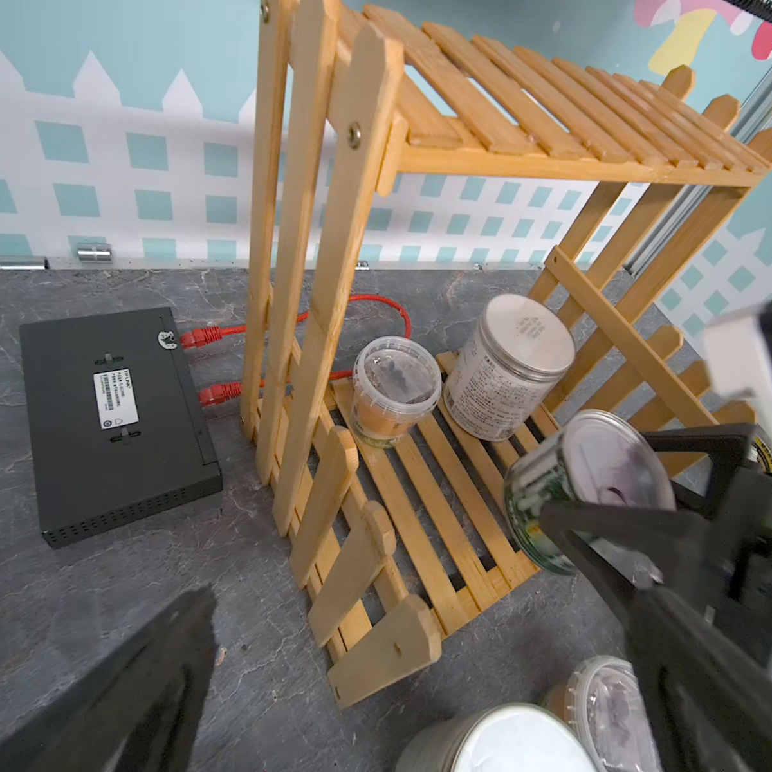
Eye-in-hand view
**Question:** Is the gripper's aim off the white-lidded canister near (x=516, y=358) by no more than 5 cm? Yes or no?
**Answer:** no

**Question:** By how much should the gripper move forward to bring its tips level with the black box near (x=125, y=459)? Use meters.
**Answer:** 0.167 m

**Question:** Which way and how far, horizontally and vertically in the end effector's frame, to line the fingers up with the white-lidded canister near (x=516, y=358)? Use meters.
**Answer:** 0.077 m to the right / 0.053 m down

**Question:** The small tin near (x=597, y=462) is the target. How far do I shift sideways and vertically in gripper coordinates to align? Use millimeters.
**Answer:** 97 mm to the right / 56 mm down

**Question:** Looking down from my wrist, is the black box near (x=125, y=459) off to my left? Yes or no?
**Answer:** yes

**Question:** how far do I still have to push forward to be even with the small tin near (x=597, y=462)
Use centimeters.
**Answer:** 12.5 cm

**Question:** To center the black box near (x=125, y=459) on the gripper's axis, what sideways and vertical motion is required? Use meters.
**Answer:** 0.192 m to the left / 0.087 m down

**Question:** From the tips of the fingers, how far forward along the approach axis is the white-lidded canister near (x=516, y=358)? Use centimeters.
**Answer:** 24.2 cm

